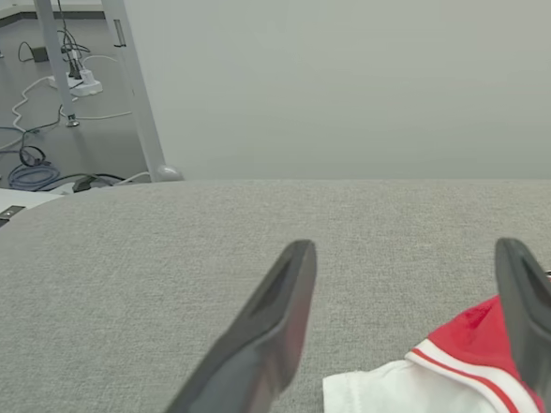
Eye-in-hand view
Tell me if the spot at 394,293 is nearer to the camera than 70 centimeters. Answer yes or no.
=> yes
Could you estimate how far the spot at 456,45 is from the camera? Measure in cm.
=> 55.7 centimeters
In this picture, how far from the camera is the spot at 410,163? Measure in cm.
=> 66.1 centimeters
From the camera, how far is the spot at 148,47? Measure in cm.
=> 65.5 centimeters
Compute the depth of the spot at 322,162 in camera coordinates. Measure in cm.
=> 69.4 centimeters
